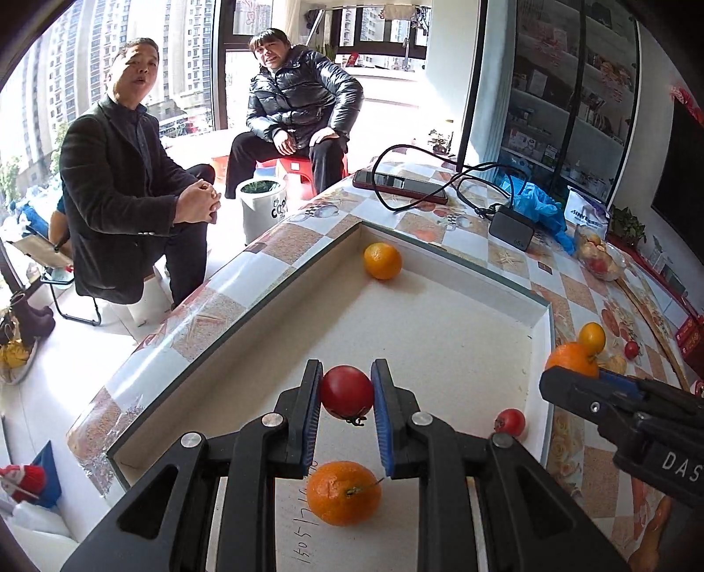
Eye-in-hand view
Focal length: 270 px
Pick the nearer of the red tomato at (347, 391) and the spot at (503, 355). red tomato at (347, 391)
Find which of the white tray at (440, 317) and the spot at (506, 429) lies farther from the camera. white tray at (440, 317)
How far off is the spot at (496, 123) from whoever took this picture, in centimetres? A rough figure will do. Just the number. 110
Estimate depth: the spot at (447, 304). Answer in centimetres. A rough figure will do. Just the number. 24
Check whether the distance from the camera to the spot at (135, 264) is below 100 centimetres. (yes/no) Yes.
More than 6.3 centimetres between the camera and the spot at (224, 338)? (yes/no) Yes.
